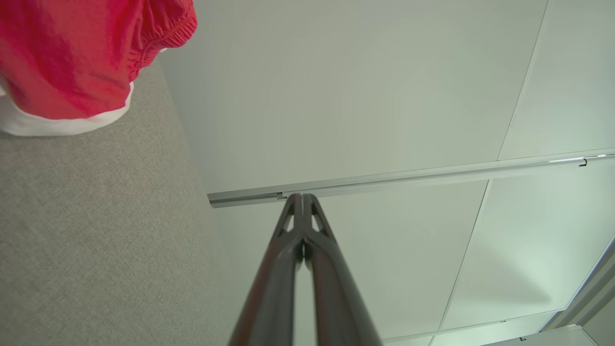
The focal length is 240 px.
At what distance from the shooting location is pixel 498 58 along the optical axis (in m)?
0.639

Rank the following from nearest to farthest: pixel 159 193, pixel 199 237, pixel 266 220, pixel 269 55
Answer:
1. pixel 159 193
2. pixel 199 237
3. pixel 269 55
4. pixel 266 220

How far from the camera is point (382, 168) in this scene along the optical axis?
0.793 m

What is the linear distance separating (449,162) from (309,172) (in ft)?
1.589

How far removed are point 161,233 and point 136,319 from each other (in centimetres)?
9.1

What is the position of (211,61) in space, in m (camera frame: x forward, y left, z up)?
(0.588, 0.245, 0.313)

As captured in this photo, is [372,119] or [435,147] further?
[435,147]

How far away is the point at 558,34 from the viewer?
2.011 feet

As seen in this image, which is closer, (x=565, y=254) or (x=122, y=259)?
(x=122, y=259)

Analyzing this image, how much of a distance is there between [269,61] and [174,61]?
23.6 centimetres

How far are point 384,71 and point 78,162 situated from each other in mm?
671

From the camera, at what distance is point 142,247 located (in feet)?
0.761

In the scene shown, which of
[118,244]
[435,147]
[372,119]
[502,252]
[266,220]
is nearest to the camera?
[118,244]

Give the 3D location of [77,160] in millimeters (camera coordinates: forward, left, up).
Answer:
(172, 175, 18)

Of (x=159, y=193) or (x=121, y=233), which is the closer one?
(x=121, y=233)

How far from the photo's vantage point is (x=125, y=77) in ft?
0.614

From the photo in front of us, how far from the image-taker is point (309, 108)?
0.672 meters

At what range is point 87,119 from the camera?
17.0 centimetres

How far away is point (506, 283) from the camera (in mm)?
1199

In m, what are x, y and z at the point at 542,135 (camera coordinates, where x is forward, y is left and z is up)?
(0.781, -0.811, 0.170)

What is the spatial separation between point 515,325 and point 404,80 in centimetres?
170.8

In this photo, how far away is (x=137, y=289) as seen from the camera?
21.6 centimetres

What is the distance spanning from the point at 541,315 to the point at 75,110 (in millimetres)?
2174
